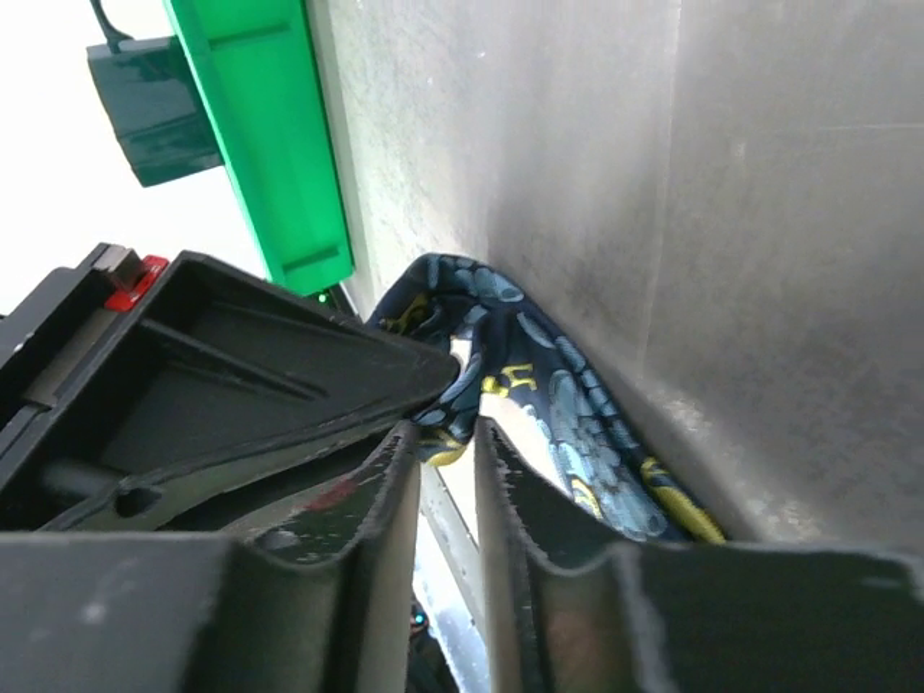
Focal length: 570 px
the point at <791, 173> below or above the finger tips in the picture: above
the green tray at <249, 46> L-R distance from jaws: left by 10cm
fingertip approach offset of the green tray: 21cm
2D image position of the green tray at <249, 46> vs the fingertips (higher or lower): higher
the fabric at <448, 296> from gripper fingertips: 4cm
